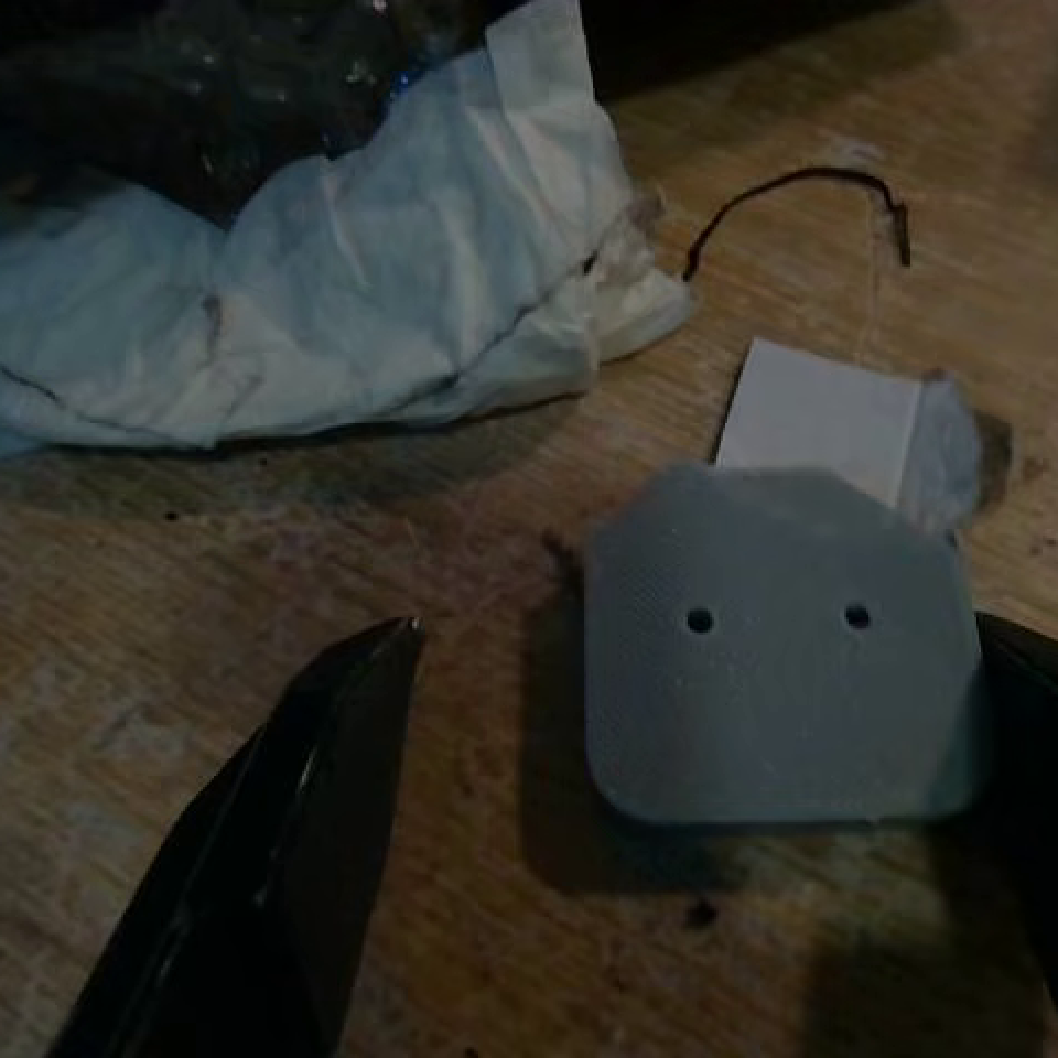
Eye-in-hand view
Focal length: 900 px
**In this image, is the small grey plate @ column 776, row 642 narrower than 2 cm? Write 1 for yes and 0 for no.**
0

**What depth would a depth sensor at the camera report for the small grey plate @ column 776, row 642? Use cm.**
roughly 9.6 cm

